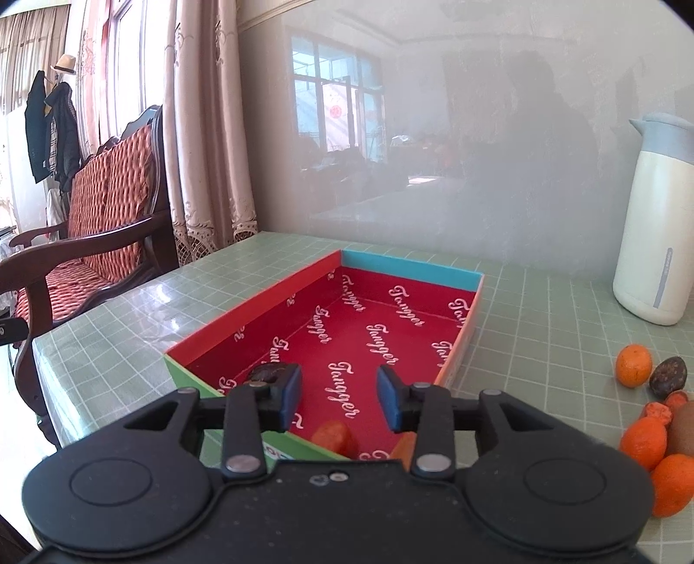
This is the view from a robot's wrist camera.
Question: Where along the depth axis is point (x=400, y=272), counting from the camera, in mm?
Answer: Maybe 343mm.

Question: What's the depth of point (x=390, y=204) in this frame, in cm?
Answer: Somewhere near 57.4cm.

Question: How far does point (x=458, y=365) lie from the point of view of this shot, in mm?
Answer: The camera is 243mm from point (x=458, y=365).

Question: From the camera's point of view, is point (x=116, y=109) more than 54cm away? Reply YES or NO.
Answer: YES.

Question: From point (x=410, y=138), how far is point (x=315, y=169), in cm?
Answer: It comes to 21.6cm.

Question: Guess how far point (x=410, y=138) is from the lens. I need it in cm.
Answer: Somewhere near 50.3cm.

